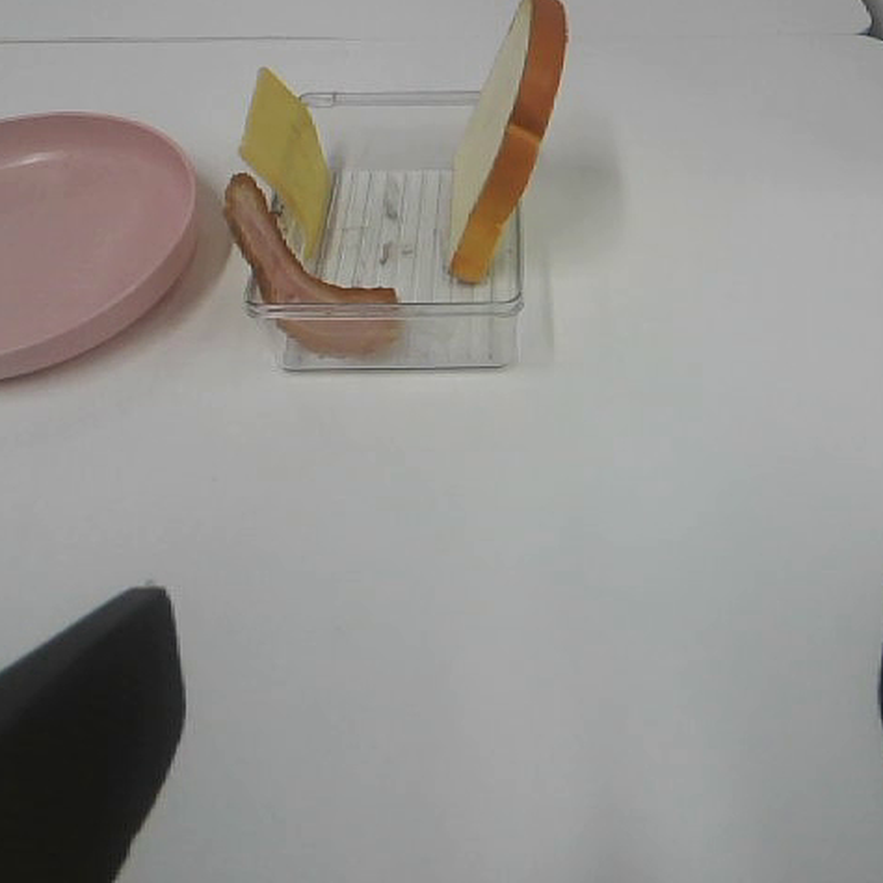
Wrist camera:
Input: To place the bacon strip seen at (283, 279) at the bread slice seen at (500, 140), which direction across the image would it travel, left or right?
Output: Right.
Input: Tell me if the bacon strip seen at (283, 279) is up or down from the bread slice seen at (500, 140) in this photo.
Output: Down.
